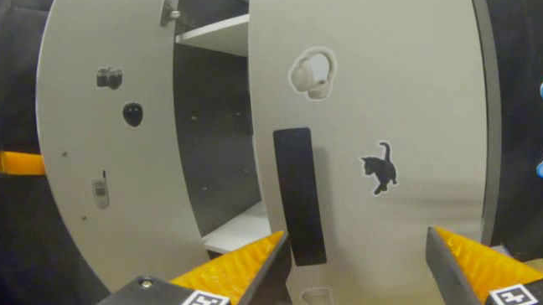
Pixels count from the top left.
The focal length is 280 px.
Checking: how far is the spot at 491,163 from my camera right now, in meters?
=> 0.232 m.
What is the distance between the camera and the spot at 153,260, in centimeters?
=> 41.1 cm.
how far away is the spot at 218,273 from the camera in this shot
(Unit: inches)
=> 4.5 in.
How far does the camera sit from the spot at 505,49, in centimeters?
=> 40.1 cm.
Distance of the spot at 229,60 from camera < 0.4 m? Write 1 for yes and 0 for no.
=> 0
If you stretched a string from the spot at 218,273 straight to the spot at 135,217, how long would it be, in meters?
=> 0.350 m.
